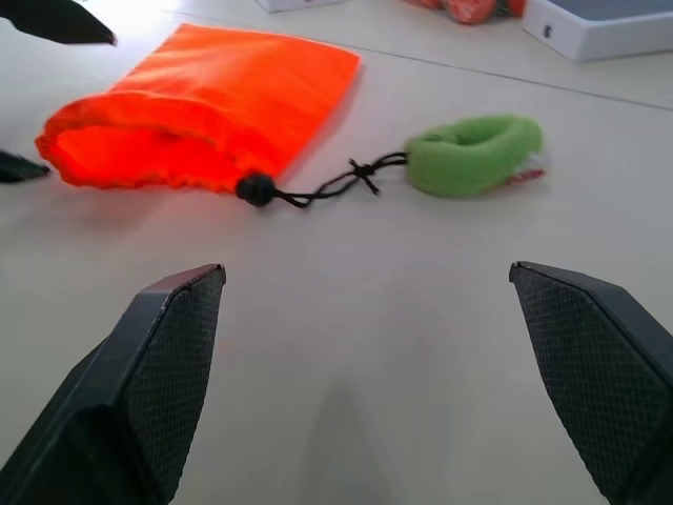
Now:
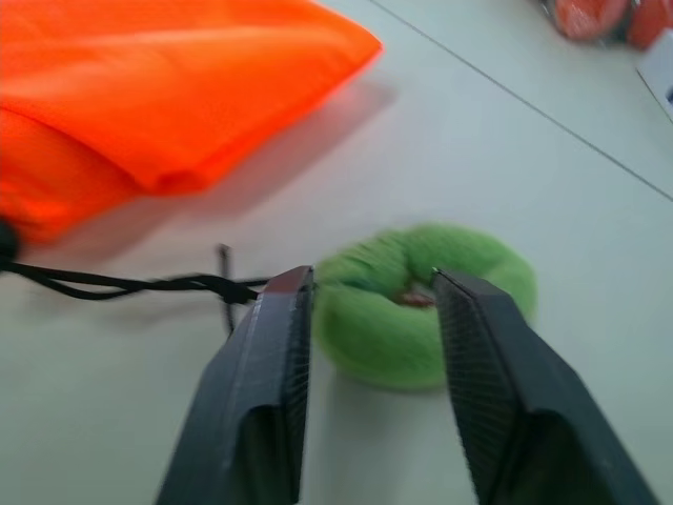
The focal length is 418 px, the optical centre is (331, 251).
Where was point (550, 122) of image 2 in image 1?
[458, 70]
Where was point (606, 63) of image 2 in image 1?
[497, 30]
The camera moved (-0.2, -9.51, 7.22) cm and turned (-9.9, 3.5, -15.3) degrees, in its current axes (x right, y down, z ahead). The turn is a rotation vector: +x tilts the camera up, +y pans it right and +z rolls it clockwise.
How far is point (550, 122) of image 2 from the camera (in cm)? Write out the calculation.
In image 1: (458, 70)
Lens distortion: small
Without the rotation = (458, 70) rotated by (9.9, -3.5, 15.3) degrees = (496, 23)
Shift in y = 23 - 122 = -99 px
Pixels from centre = 23 - 251 = -228 px
Depth = (focal length · move down - pixels from centre · move ahead) / shift = (418 · (-9.51) - (-228) · 7.22) / (-99) = (-3975.18 - (-1646.16)) / (-99) = -2329.02 / (-99) = 23.5 cm
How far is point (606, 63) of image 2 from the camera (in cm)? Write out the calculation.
In image 1: (497, 30)
Lens distortion: small
Without the rotation = (497, 30) rotated by (9.9, -3.5, 15.3) degrees = (550, -9)
Shift in y = -9 - 63 = -72 px
Pixels from centre = -9 - 251 = -260 px
Depth = (focal length · move down - pixels from centre · move ahead) / shift = (418 · (-9.51) - (-260) · 7.22) / (-72) = (-3975.18 - (-1877.2)) / (-72) = -2097.98 / (-72) = 29.1 cm
